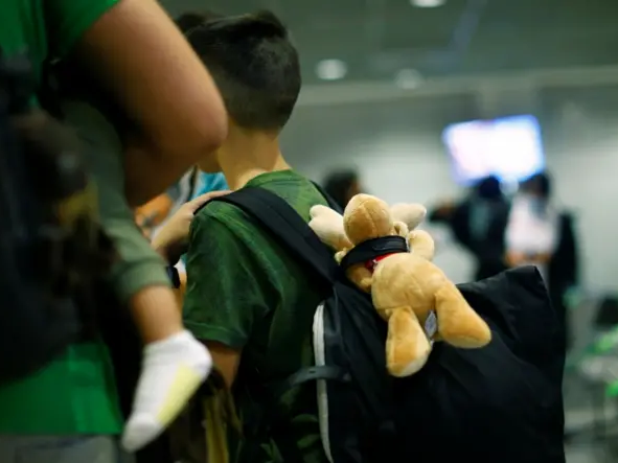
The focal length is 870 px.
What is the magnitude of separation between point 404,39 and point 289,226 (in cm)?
553

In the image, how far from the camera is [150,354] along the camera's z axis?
776 millimetres

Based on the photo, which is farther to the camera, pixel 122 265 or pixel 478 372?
pixel 478 372

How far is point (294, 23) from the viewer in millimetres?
5941

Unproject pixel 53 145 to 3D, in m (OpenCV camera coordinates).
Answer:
(-0.19, -0.07, 0.67)

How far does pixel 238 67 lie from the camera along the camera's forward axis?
4.66 feet

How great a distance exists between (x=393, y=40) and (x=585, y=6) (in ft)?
4.53

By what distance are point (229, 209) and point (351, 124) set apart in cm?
770

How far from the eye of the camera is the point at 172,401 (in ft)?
2.42

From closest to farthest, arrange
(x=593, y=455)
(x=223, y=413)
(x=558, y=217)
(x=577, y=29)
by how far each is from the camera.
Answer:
(x=223, y=413), (x=593, y=455), (x=558, y=217), (x=577, y=29)

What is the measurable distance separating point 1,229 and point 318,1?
16.7 ft

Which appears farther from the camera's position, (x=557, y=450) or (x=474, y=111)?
(x=474, y=111)

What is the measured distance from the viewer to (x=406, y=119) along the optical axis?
28.9 feet

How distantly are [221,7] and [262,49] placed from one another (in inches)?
163

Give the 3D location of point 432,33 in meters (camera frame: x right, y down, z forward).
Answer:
(0.91, -1.45, 6.42)

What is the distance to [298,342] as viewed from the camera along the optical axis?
1222mm

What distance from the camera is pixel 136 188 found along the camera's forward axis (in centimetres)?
93

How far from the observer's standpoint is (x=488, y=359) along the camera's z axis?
3.99ft

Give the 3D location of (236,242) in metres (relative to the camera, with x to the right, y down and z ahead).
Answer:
(-0.10, 0.02, 1.22)

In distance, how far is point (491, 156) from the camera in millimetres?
8406

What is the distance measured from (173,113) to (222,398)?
47 centimetres

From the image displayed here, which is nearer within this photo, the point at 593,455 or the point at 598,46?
the point at 593,455

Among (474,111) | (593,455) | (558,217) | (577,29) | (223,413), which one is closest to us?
(223,413)
